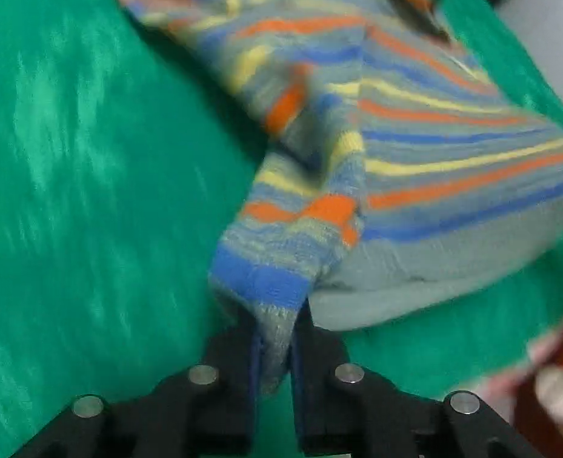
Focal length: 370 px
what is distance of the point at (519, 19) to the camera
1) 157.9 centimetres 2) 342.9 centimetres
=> 1
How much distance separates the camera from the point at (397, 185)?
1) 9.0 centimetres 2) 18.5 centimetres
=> 2
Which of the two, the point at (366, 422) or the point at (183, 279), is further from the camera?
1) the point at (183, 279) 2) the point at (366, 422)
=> 1
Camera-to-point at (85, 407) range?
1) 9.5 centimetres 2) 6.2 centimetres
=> 2
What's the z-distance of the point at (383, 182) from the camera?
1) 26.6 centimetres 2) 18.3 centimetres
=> 2
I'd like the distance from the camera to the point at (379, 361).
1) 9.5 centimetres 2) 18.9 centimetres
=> 2
